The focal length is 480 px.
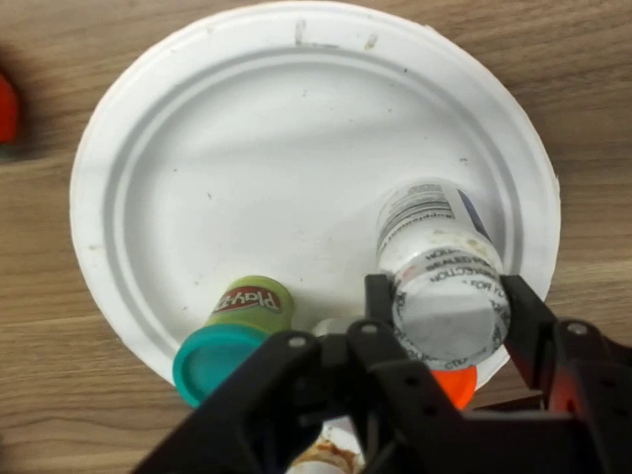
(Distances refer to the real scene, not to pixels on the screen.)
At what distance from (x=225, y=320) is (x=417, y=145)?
11.2 cm

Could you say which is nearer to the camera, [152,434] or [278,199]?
[278,199]

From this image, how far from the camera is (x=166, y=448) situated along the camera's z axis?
0.088 meters

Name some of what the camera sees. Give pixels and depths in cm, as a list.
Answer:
- white plastic bottle (424, 224): 17.1 cm
- brown wooden worktop (0, 276): 26.7 cm
- round white plate (250, 164): 22.1 cm

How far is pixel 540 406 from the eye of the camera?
0.265 meters

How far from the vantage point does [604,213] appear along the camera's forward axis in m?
0.216

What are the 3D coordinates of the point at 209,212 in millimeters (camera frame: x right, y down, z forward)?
(-50, -11, 235)

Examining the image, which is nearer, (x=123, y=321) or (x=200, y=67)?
(x=200, y=67)

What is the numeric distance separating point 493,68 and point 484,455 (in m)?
0.166

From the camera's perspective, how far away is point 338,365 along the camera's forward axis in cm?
11.8

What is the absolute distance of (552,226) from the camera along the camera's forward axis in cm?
20.1

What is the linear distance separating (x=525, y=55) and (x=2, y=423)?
14.31 inches

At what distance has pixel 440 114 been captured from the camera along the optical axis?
19.2 cm

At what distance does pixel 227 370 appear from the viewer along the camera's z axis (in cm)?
21.2

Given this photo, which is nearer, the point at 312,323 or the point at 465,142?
the point at 465,142

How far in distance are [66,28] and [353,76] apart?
11.9 centimetres

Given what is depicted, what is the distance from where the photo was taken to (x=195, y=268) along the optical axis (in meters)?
0.250

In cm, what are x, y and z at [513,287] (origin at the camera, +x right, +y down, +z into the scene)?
(6.3, 1.6, 14.9)
